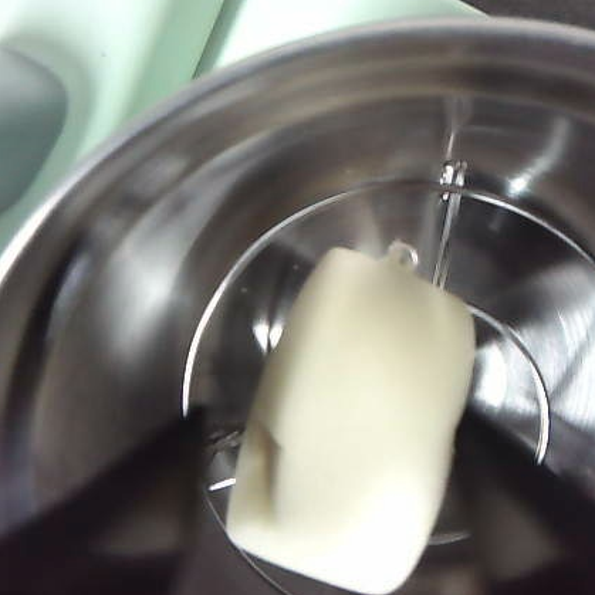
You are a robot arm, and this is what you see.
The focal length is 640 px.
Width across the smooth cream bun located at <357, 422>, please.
I'd put it at 0.035 metres.
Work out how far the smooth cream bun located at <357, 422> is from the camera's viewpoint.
The camera is 0.108 metres from the smooth cream bun located at <357, 422>.
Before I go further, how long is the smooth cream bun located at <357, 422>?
Somewhere around 0.059 metres.
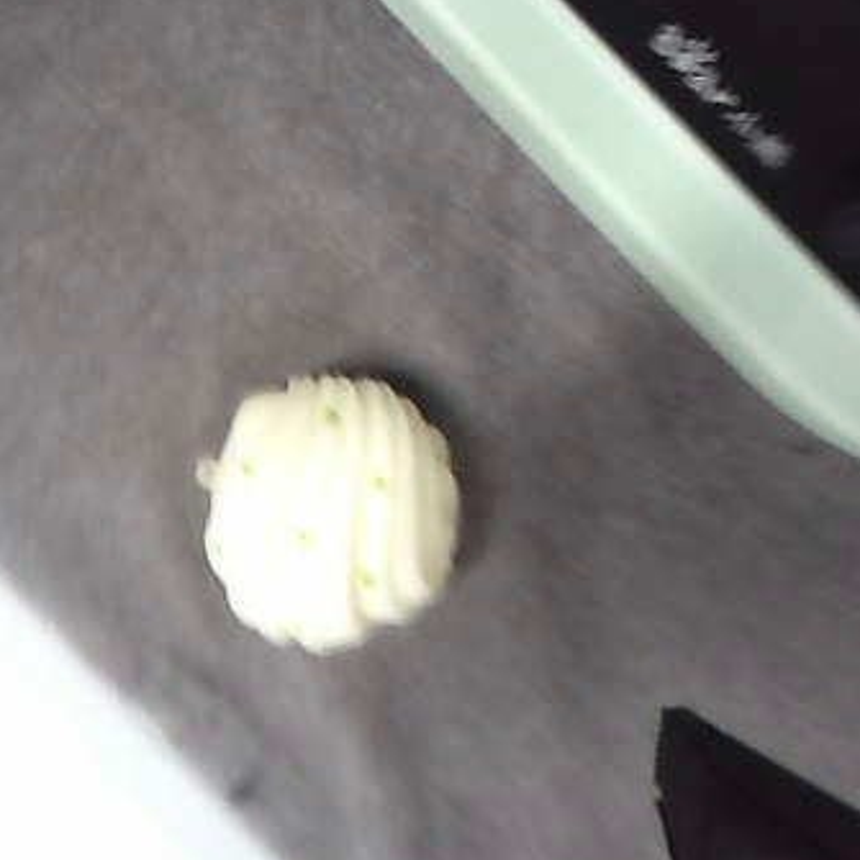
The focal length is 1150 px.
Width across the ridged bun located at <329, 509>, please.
I'd put it at 0.054 metres.
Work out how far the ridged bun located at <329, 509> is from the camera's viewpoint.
The camera is 0.235 metres from the ridged bun located at <329, 509>.
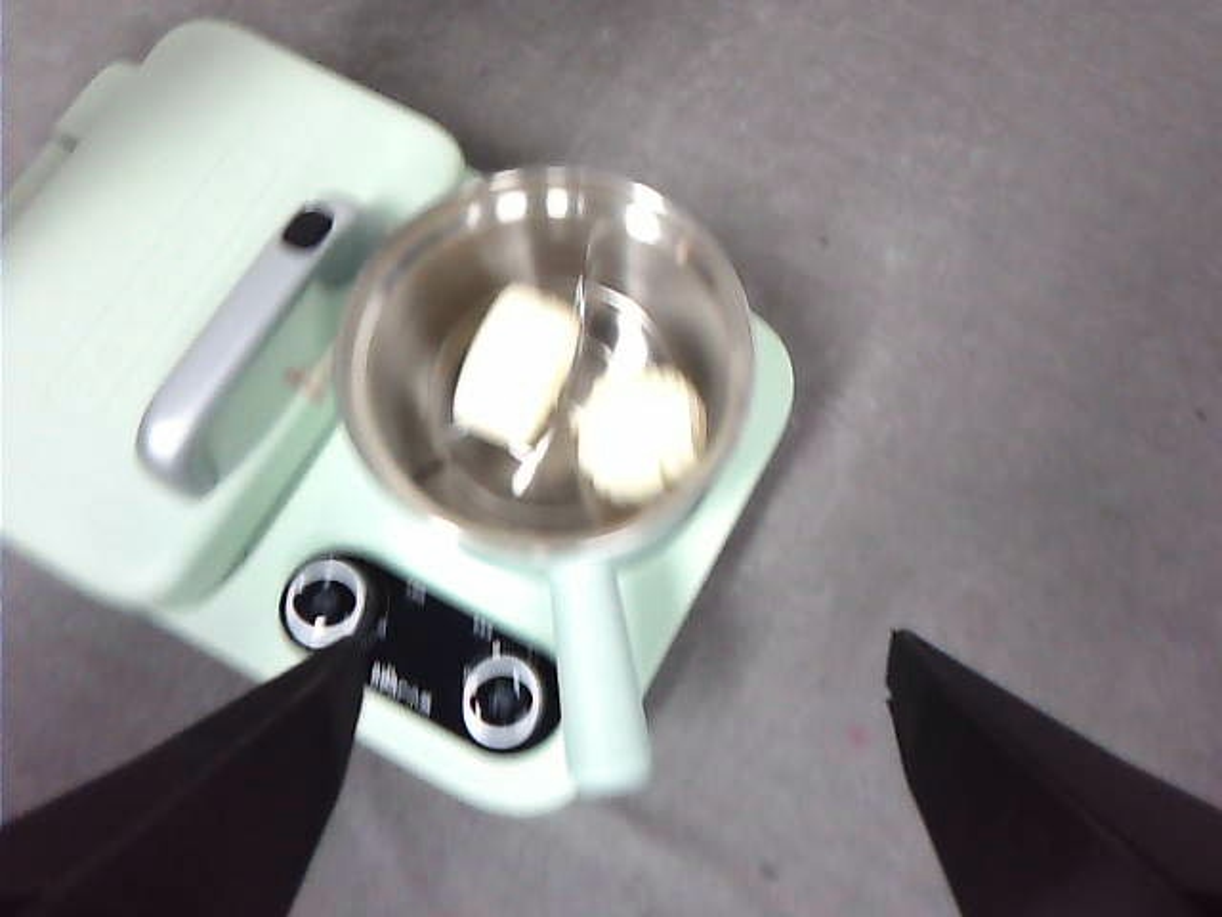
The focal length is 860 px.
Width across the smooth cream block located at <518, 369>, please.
I'd put it at 0.039 metres.
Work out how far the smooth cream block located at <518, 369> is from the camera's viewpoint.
The camera is 0.331 metres from the smooth cream block located at <518, 369>.
